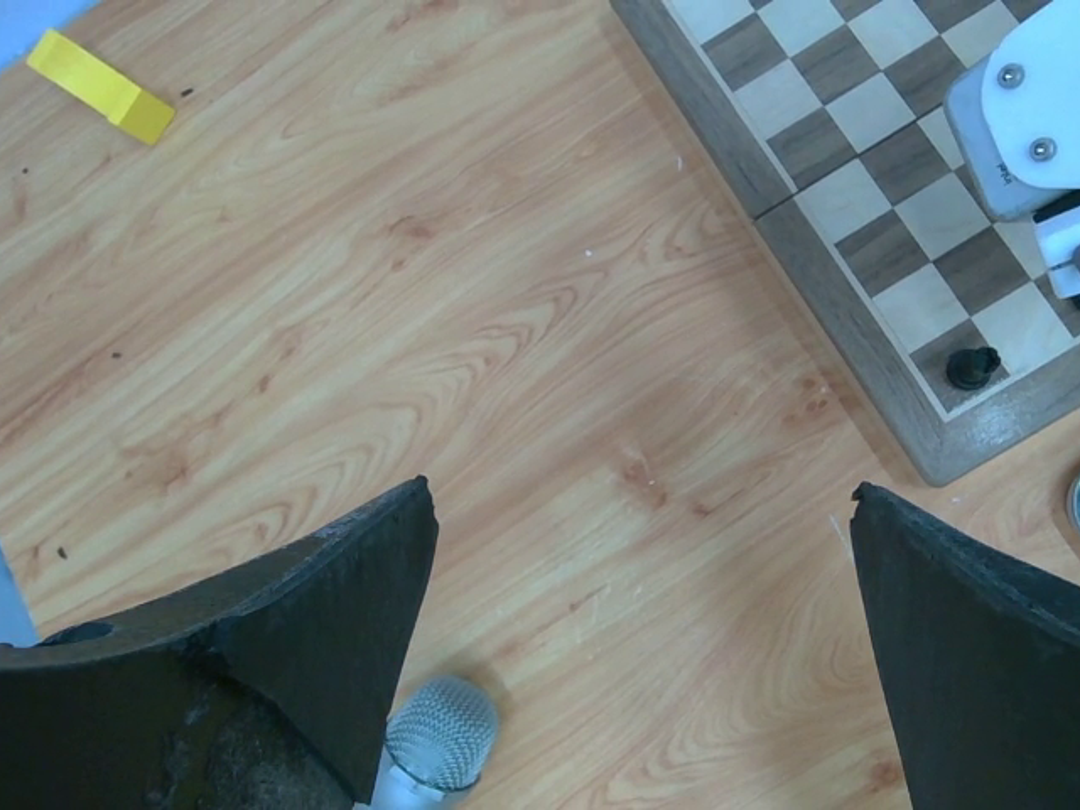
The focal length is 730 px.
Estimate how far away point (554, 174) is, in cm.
37.8
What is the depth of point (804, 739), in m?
0.33
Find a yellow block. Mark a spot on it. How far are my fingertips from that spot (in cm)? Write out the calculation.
Where the fingertips would meet: pixel (642, 497), depth ≈ 14.9 cm
Yellow block: pixel (61, 59), depth ≈ 40.6 cm
Ahead = object depth − fingertip depth = 40.6 − 14.9 = 25.7 cm
Right of the fingertips ≈ -32.9 cm
Down from the fingertips ≈ -21.5 cm
Distance = √(ahead² + right² + down²) = √(25.7² + (-32.9)² + (-21.5)²) = 47.0 cm
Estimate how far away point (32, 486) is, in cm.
40.1
